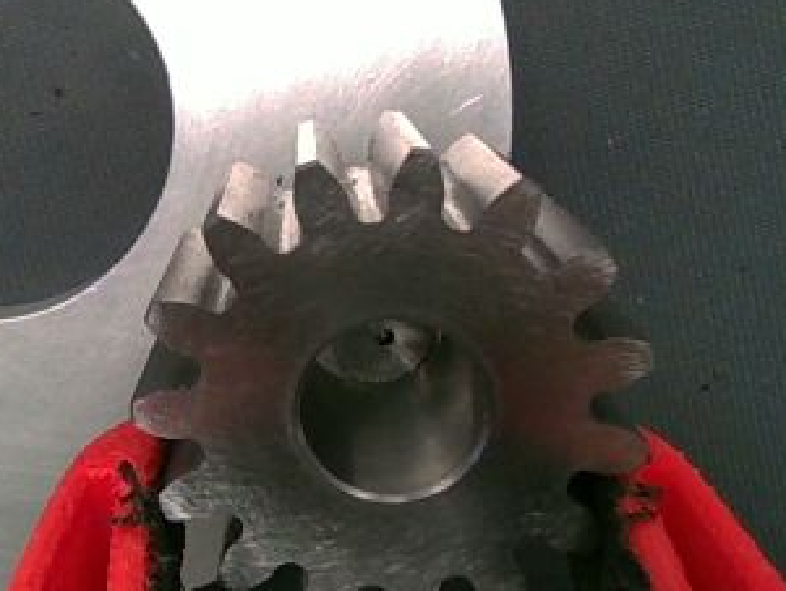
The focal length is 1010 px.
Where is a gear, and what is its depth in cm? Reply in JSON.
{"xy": [387, 409], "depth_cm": 8.8}
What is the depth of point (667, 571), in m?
0.074
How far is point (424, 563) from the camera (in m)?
0.082
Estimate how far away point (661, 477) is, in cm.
8.0
